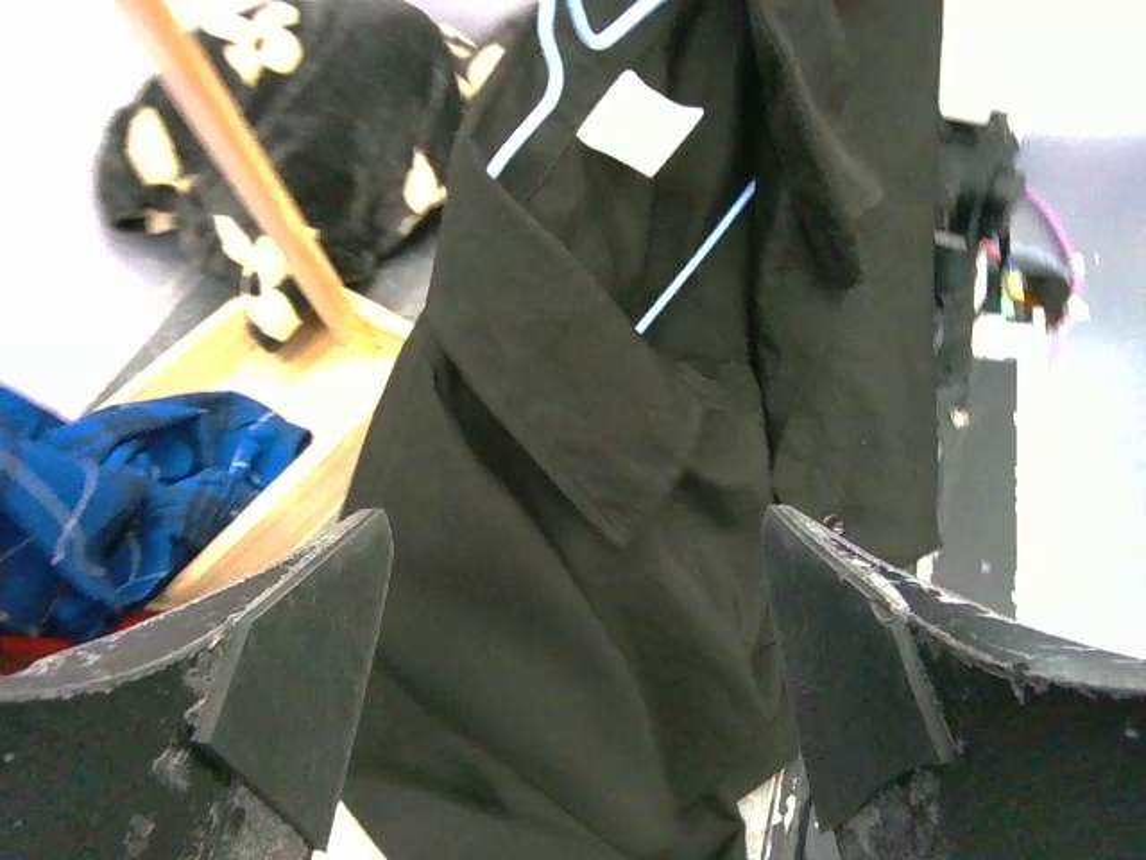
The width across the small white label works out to 1 inch.
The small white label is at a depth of 9 inches.
